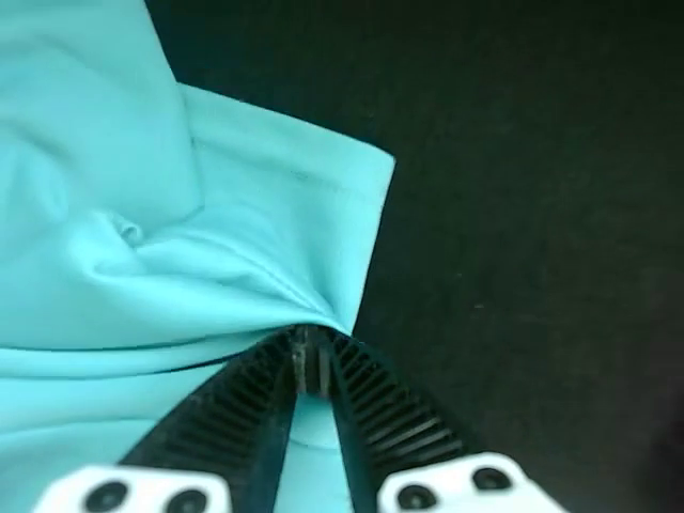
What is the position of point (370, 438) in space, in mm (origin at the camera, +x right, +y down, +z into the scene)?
(6, 35, 89)

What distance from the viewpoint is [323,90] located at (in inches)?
6.33

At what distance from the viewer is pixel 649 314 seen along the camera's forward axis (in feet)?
0.55

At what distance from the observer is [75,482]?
73 mm

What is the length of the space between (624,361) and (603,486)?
4.6cm

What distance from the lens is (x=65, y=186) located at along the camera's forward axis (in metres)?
0.13

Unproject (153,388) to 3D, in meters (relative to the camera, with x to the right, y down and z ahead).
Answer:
(-0.053, 0.040, 0.140)

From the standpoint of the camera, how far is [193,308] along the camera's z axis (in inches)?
5.18

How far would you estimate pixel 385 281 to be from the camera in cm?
16.5

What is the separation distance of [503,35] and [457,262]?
0.08 m

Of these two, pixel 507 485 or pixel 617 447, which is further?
pixel 617 447

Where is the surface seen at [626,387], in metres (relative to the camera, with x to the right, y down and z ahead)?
(0.100, 0.047, 0.169)

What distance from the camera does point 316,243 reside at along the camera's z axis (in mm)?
145

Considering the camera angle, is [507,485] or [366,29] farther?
[366,29]

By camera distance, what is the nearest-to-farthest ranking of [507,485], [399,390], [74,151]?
1. [507,485]
2. [399,390]
3. [74,151]

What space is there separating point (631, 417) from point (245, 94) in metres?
0.17

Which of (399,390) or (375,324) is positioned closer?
(399,390)

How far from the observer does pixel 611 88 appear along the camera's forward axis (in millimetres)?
162

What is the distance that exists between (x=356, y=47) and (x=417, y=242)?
68mm

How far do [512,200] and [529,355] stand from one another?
0.175ft

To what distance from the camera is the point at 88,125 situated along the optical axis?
134mm

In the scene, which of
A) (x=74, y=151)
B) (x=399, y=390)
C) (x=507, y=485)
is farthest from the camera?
(x=74, y=151)

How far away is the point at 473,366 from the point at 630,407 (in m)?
0.06
